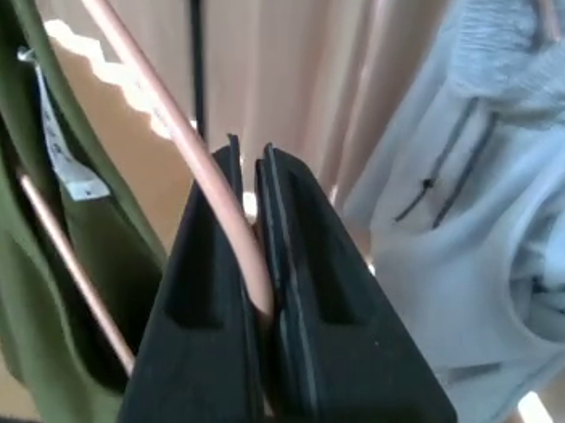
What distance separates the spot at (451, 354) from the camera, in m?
Around 0.42 m.
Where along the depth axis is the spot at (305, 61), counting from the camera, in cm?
103 cm or so.
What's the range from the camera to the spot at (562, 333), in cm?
Around 31 cm.
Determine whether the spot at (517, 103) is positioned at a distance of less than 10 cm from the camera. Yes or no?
No.
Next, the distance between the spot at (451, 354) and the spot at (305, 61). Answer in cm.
Straight line: 73 cm.
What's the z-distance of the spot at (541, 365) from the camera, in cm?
Roughly 34 cm from the viewpoint.
